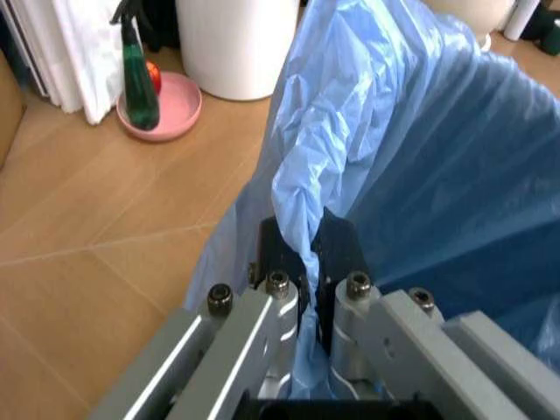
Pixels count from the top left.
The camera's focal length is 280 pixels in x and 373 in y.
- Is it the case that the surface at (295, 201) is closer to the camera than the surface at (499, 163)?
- Yes
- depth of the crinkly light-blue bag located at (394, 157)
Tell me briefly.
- Looks like 7.3 inches.
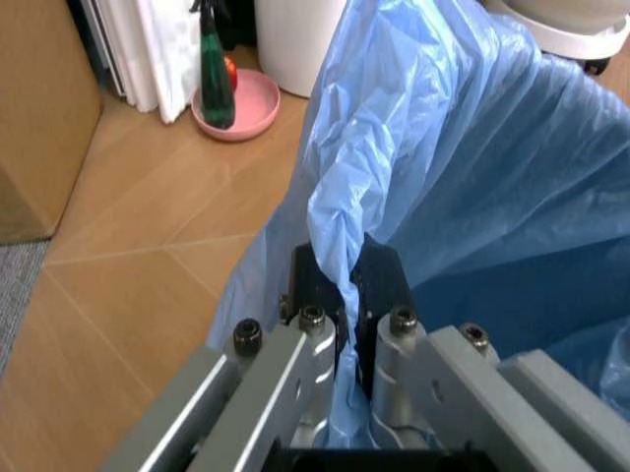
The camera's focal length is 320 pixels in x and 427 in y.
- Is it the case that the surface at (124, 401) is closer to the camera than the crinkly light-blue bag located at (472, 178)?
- No
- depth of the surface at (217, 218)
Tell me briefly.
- Looks like 24.6 inches.
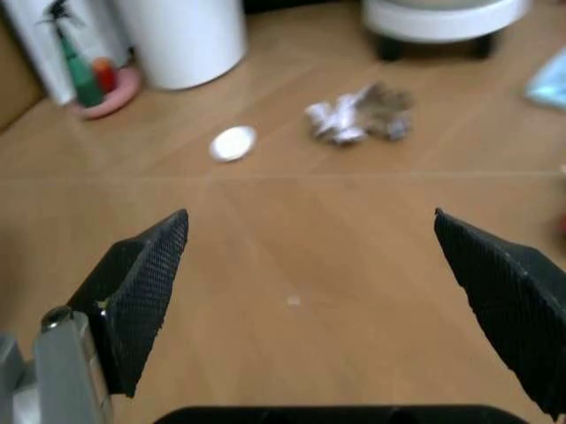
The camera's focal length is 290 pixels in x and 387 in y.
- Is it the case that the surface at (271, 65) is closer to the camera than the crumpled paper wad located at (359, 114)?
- No
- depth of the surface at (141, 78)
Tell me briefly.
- Looks like 39.5 inches.
